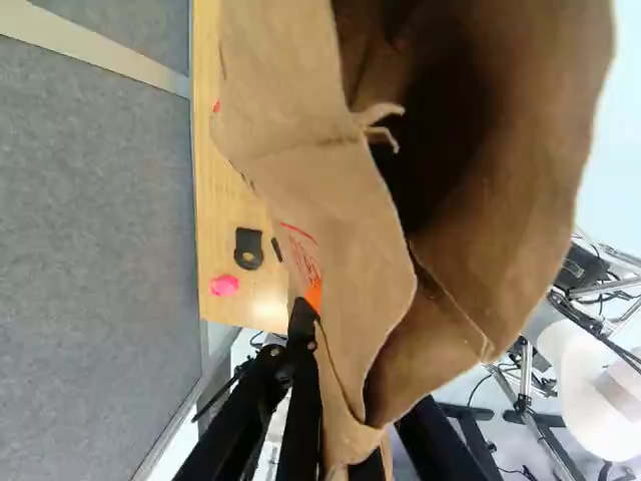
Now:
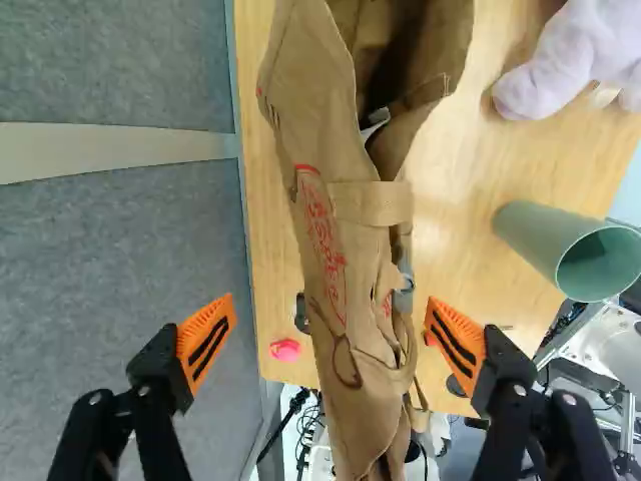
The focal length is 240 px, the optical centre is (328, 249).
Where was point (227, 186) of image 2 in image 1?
[177, 120]
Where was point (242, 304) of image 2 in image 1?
[186, 238]
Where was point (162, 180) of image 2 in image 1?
[115, 85]
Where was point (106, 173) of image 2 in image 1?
[70, 59]
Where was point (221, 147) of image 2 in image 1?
[174, 83]
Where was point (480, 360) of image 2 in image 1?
moved
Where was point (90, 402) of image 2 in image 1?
on the gripper
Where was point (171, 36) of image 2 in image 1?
out of view
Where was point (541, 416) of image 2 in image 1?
on the gripper
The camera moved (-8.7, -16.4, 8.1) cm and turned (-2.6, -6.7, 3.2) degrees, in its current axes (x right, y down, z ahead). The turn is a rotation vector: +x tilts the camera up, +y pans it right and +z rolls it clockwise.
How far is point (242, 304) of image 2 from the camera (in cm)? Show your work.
Match in image 1: (186, 238)
Lens distortion: small
Without the rotation = (186, 238) rotated by (2.6, 6.7, -3.2) degrees = (221, 235)
Parallax in y = 235 − 304 = -69 px
Pixels from centre = 235 − 249 = -14 px
Depth = (focal length × move down − pixels from centre × move ahead) / parallax = (240 × (-16.4) − (-14) × 8.1) / (-69) = (-3936 − (-113.4)) / (-69) = -3822.6 / (-69) = 55.4 cm
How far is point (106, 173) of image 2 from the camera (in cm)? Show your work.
Match in image 1: (70, 59)
Lens distortion: too large to triangulate
Depth by eye ≈ 23.2 cm
